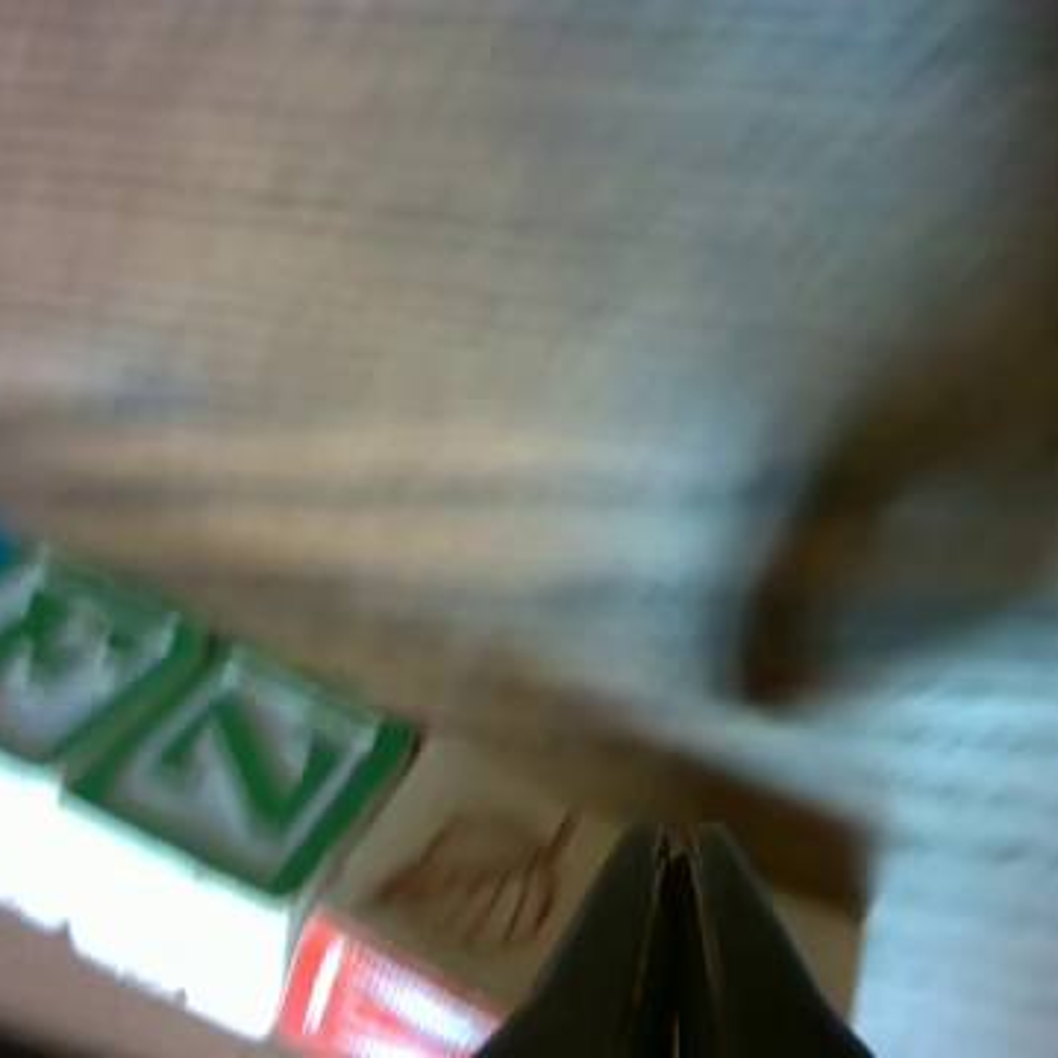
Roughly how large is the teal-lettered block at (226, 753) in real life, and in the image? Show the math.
Real size ≈ 3.0 cm
Opposite edges: (143, 708), (353, 821)
Apparent size = √((353 - 143)² + (821 - 708)²) = 238 px
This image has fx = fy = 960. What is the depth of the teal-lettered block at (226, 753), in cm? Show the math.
Distance from the camera = focal length · real size / apparent size = 960 · 3.0 / 238 = 12.1 cm
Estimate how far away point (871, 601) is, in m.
0.09
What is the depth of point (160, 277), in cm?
9.9
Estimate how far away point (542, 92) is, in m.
0.08
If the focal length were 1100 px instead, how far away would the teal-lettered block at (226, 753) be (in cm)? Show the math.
Distance from the camera = focal length · real size / apparent size = 1100 · 3.0 / 238 = 13.9 cm
